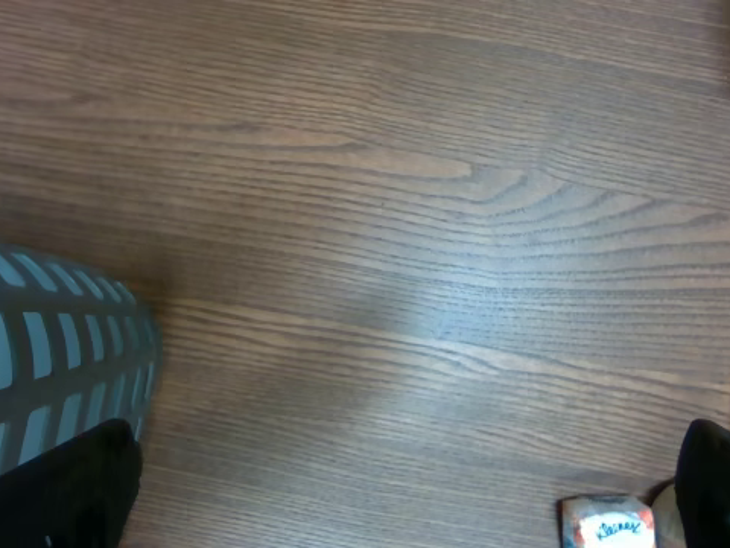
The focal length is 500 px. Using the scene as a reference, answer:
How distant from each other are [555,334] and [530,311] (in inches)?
0.94

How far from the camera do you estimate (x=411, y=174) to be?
340 millimetres

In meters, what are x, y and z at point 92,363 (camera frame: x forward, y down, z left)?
(0.214, 0.038, 0.116)

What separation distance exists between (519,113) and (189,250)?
246 mm

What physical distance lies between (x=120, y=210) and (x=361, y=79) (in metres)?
0.19

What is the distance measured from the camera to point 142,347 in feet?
0.92

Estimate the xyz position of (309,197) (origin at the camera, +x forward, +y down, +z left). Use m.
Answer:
(0.339, -0.052, 0.038)

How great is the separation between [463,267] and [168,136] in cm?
22.0

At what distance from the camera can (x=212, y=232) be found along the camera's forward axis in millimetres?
337

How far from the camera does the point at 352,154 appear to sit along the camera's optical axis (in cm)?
34.1

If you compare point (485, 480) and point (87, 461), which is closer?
point (87, 461)

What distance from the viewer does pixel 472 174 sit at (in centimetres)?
34.0

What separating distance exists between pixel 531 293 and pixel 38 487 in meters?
0.31

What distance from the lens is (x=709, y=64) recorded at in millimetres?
345

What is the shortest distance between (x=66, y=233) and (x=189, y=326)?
104 millimetres

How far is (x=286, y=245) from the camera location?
1.106 ft

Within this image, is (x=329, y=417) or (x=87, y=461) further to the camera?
(x=329, y=417)

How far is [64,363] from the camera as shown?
19.0 cm

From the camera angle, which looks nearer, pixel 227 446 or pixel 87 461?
pixel 87 461

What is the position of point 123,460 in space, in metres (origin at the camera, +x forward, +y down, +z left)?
(0.088, 0.033, 0.042)

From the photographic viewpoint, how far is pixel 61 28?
34.4 centimetres
